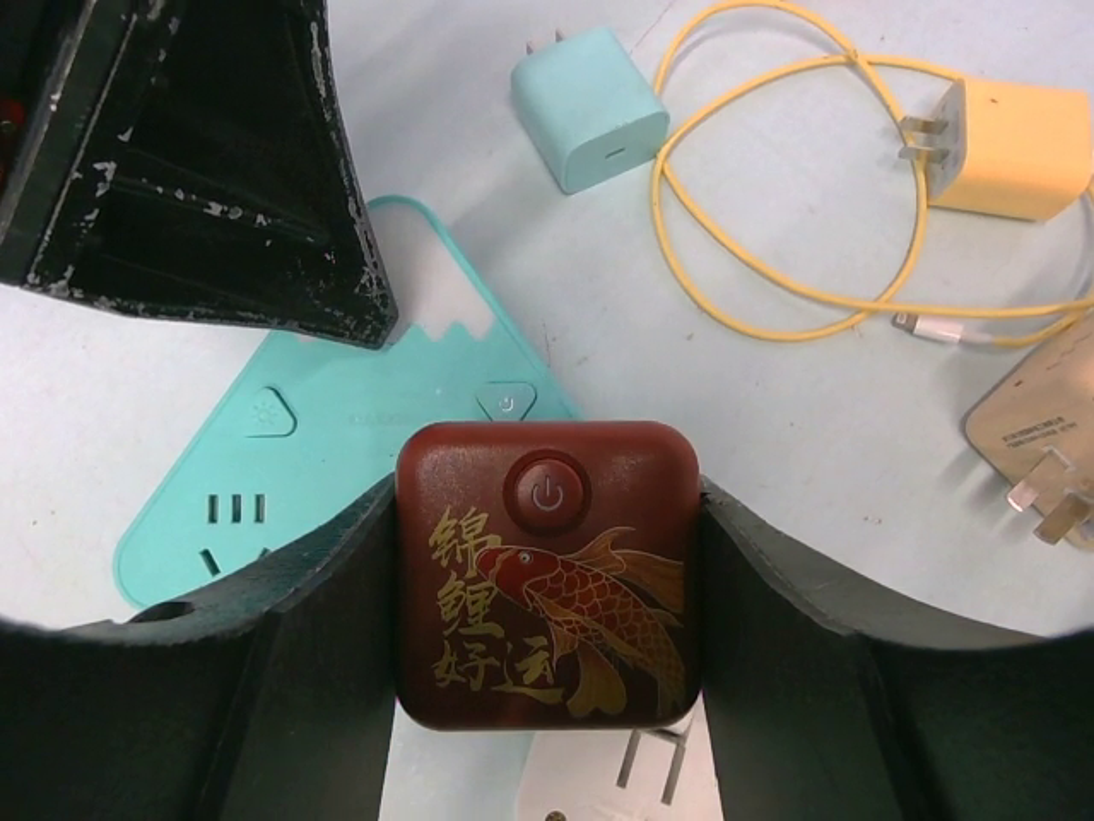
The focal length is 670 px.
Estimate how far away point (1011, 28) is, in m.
0.270
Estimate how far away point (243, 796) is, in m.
0.071
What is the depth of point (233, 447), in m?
0.180
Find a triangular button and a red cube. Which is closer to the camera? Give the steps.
Triangular button: pixel (505, 397), depth ≈ 18.4 cm
Red cube: pixel (547, 565), depth ≈ 12.8 cm
Compare the depths: 12.8 < 18.4
Closer to the camera: red cube
